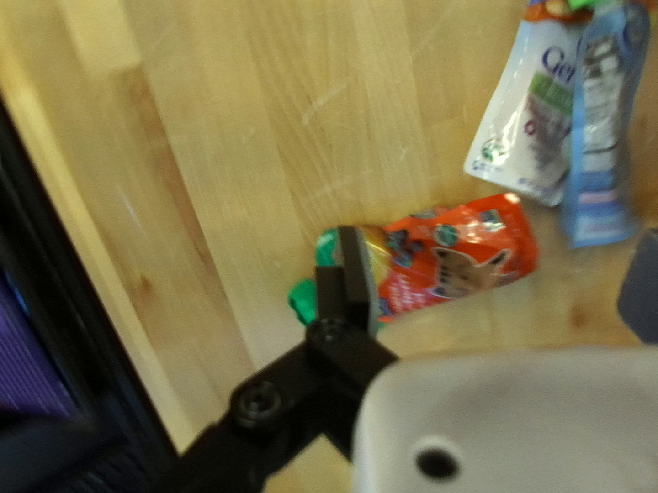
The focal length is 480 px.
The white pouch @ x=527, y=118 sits 265 mm from the camera.
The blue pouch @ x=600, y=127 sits 251 mm from the camera.
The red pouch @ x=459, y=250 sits 279 mm from the camera.
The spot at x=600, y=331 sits 365 mm from the camera.
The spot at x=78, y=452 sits 560 mm from the camera.
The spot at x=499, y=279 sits 270 mm from the camera.
